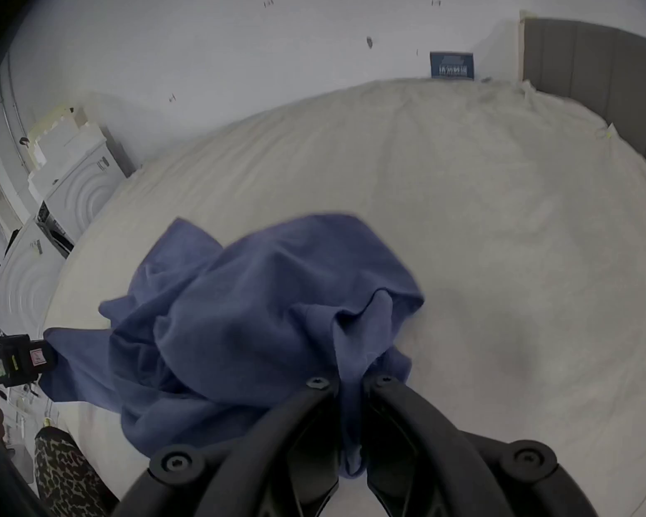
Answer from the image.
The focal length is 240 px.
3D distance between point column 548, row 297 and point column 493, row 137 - 283 mm
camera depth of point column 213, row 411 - 139 mm
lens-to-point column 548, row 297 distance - 131 mm
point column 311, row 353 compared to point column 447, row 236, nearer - point column 311, row 353
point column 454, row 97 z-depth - 428 mm
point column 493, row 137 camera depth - 275 mm
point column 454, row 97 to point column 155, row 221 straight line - 737 mm
